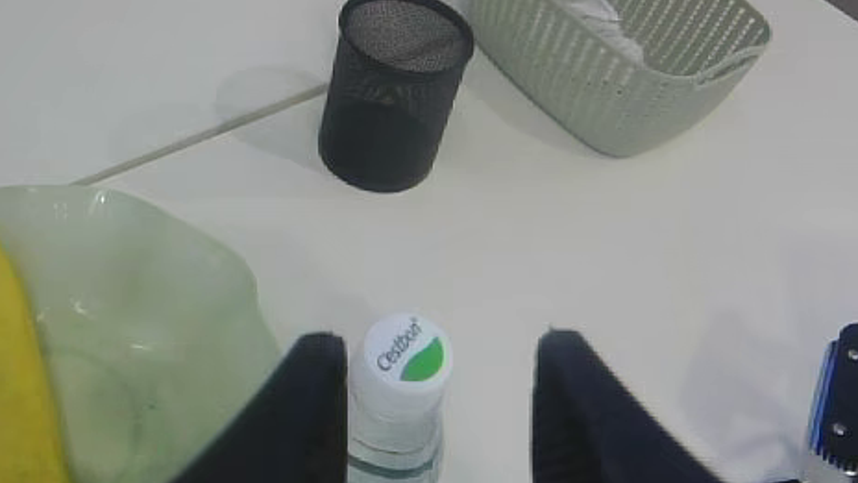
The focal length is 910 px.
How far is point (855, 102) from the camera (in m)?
0.796
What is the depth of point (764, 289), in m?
0.608
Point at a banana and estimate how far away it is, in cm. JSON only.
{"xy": [19, 476], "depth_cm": 37.3}
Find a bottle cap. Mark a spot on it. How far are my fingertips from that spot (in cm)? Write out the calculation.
Where the fingertips would meet: at (441, 399), depth: about 12.0 cm
Bottle cap: at (400, 365), depth: about 29.1 cm
Ahead = object depth - fingertip depth = 29.1 - 12.0 = 17.1 cm
Right of the fingertips: about -1.0 cm
Down from the fingertips: about 3.4 cm
Straight-line distance = sqrt(ahead^2 + right^2 + down^2) = sqrt(17.1^2 + (-1.0)^2 + 3.4^2) = 17.5 cm
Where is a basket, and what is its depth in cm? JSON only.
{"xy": [701, 36], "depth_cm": 71.3}
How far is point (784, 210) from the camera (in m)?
0.672
